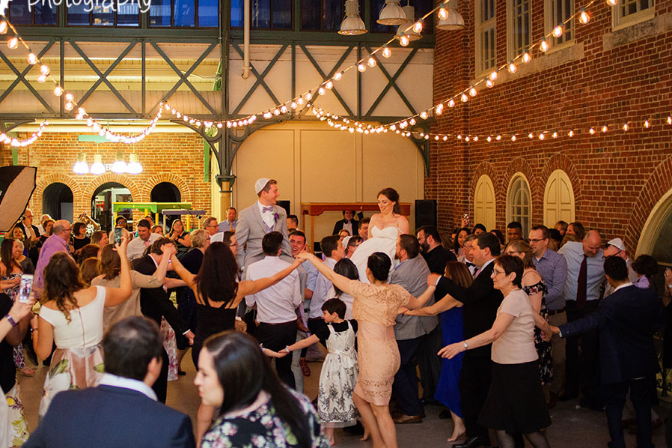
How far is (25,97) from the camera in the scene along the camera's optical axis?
14088mm

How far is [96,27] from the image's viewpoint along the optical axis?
14353mm

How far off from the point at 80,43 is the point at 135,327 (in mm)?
13108

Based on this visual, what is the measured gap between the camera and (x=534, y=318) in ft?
16.3

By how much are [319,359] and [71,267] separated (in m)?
5.14

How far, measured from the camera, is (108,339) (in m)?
2.44

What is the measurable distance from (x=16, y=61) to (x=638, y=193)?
1105cm

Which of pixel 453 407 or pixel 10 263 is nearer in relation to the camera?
pixel 453 407

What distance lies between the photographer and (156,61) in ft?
51.7

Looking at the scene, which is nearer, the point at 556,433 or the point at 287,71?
the point at 556,433

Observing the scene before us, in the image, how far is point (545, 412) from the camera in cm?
482

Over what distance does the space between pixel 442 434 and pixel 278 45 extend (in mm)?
10016

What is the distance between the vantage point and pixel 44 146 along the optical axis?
60.8 ft

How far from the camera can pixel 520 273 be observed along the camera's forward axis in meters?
4.89

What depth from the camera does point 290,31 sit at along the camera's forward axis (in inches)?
578

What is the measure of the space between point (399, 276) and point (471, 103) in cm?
782

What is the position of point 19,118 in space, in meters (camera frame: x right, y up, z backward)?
(-5.60, 1.86, -14.14)

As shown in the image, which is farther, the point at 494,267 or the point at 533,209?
the point at 533,209

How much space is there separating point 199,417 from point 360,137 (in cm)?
1095

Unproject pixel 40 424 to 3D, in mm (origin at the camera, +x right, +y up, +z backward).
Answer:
(-899, -609, -2451)

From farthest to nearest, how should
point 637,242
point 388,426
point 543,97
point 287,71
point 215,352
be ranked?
point 287,71 > point 543,97 > point 637,242 > point 388,426 > point 215,352

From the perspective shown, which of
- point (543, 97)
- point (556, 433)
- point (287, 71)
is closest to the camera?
point (556, 433)

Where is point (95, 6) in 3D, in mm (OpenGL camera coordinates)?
(-4358, 3937, -14429)
